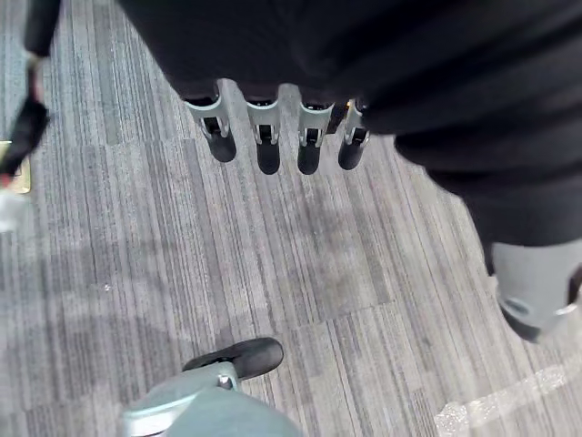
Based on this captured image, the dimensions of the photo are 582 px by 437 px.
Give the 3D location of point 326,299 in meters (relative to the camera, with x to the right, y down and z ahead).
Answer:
(0.060, 0.138, 0.607)

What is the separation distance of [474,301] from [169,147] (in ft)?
2.602

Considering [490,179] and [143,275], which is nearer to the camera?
[490,179]

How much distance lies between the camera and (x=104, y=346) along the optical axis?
1.691ft

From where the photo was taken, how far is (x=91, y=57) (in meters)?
0.629

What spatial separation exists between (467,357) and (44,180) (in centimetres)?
97.6

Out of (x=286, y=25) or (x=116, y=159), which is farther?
(x=116, y=159)

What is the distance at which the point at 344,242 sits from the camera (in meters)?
0.643

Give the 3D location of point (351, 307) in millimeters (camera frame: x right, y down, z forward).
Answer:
(117, 158, 614)

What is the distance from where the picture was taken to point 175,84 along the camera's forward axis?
92 millimetres

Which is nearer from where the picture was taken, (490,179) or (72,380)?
(490,179)

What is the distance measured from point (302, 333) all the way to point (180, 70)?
0.560 meters

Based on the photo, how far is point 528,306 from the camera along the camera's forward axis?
84 millimetres

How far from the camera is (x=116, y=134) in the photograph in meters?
0.602

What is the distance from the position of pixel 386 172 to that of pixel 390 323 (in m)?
0.365

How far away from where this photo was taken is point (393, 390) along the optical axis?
1.952ft

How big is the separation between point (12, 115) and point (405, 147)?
0.704ft

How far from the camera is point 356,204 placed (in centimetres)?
67.1

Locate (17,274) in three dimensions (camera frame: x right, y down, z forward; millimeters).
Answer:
(-514, 72, 508)

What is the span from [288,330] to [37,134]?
499 mm

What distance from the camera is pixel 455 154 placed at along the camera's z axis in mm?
62
